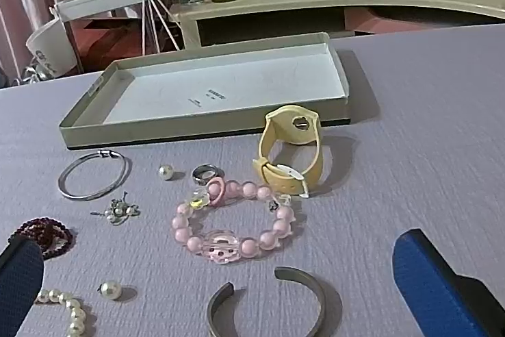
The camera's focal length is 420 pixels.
the way the shallow grey cardboard tray at [331, 111] has to move sideways to be horizontally centred in the shot: left.
Measured along the camera's axes, the move that sends the yellow watch at [293, 123] to where the shallow grey cardboard tray at [331, 111] is comes to 0.04 m to the right, 0.01 m up and 0.02 m forward.
